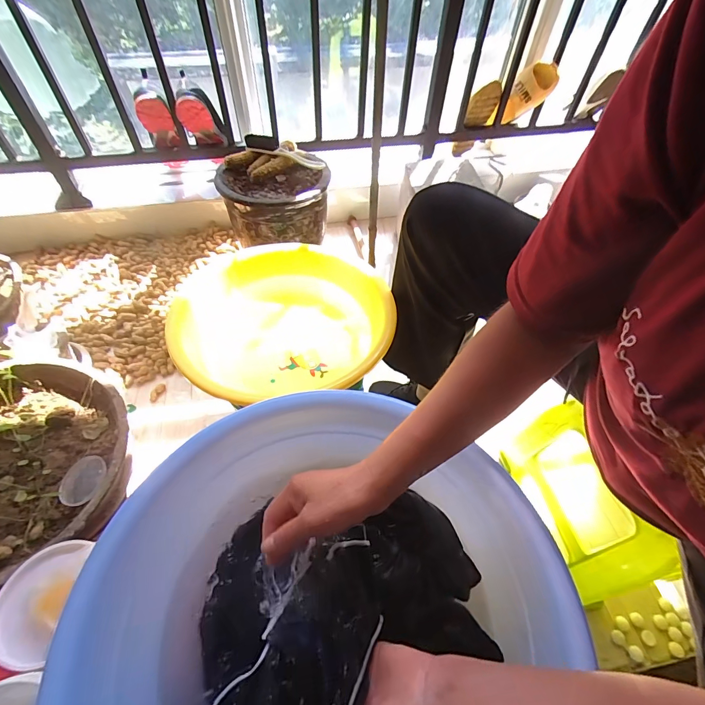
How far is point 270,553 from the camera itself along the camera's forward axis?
31.9 cm

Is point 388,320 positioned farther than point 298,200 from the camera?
No

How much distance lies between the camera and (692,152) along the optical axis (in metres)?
0.164

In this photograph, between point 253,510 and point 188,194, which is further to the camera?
point 188,194

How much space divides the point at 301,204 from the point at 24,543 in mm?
735

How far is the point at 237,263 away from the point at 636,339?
60.9cm

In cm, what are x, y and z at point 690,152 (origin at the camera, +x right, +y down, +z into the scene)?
(15.0, -8.9, 16.5)

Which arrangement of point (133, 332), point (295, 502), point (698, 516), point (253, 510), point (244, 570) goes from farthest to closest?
point (133, 332)
point (253, 510)
point (244, 570)
point (295, 502)
point (698, 516)

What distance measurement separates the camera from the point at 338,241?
1.280 metres

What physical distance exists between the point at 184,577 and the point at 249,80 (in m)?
1.559

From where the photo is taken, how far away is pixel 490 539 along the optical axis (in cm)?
38.2

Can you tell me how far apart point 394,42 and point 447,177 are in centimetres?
55.2

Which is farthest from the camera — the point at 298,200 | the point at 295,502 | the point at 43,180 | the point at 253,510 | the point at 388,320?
the point at 43,180

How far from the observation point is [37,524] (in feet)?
1.697

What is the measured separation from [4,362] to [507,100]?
4.661 feet

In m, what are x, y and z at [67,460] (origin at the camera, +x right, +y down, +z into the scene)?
(-0.453, 0.172, 0.589)

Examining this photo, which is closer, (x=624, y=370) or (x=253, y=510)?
(x=624, y=370)

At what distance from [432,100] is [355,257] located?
524 mm

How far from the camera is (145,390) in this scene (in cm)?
85.9

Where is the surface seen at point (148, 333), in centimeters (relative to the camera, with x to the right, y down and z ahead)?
(-51.7, -4.8, 94.0)

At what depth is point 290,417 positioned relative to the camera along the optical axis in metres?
0.414

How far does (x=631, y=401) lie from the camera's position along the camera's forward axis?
233mm

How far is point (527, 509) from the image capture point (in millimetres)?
351
